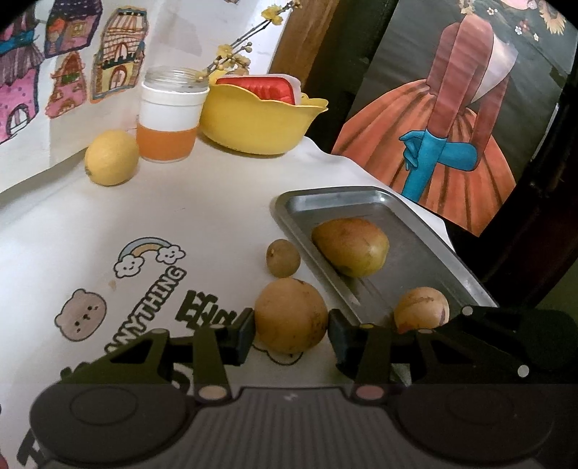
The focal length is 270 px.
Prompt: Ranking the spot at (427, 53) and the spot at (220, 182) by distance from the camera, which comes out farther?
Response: the spot at (427, 53)

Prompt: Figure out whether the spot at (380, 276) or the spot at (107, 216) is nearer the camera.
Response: the spot at (107, 216)

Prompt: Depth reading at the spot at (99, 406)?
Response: 1.6 inches

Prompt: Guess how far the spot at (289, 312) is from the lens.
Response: 5.6 inches

